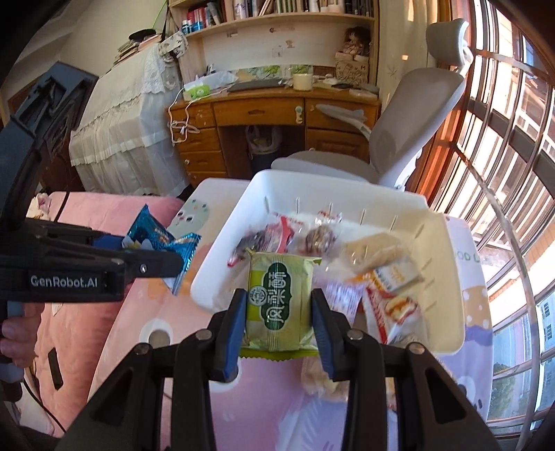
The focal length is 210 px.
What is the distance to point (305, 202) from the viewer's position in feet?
1.200

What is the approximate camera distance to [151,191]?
1.403 meters

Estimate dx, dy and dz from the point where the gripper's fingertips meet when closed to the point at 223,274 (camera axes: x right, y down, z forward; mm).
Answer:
(-74, 11, 145)

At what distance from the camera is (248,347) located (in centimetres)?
10.5

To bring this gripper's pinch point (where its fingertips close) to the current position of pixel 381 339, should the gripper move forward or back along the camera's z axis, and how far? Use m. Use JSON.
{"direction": "forward", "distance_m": 0.058}

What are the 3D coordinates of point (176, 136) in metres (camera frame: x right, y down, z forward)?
(-0.624, -0.631, 1.086)

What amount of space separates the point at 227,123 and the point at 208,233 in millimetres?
873

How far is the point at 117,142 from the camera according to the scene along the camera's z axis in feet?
3.521

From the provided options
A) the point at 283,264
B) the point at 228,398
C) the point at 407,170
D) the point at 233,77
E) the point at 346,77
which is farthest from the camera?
the point at 233,77

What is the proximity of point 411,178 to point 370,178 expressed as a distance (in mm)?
198

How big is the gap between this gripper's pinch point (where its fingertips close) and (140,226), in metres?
0.139

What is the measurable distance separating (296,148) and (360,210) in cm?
117.9

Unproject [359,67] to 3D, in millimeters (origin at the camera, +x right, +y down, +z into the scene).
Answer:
(467, -992, 861)

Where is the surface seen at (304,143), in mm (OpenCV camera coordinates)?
(176, -654, 1344)

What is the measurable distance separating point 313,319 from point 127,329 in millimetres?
333

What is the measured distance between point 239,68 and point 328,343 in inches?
65.42

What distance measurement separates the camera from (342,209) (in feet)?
1.160

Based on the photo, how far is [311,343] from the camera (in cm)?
10.7

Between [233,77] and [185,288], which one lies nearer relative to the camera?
[185,288]

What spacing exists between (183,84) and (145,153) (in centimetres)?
53.1

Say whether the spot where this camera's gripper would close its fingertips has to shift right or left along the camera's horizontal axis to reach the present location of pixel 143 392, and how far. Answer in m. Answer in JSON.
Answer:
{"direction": "left", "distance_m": 0.043}

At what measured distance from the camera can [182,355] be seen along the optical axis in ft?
0.204

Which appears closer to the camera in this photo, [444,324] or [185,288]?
[444,324]

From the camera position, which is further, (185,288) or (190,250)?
(185,288)

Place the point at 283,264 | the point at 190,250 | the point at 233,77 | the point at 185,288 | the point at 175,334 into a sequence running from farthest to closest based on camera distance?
the point at 233,77
the point at 185,288
the point at 175,334
the point at 190,250
the point at 283,264

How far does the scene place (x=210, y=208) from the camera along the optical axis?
42.7cm

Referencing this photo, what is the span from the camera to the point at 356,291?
0.225 m
